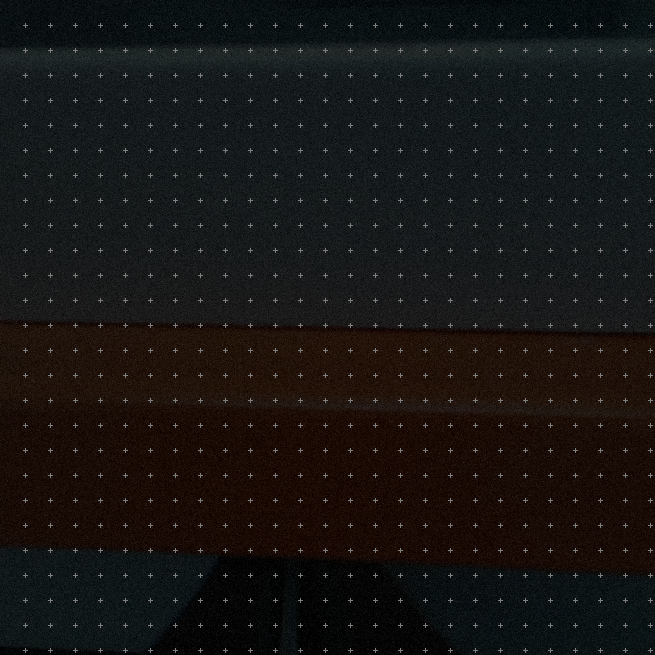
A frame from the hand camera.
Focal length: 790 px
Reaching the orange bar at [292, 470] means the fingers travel zero centimetres left, three centimetres up and two centimetres back.
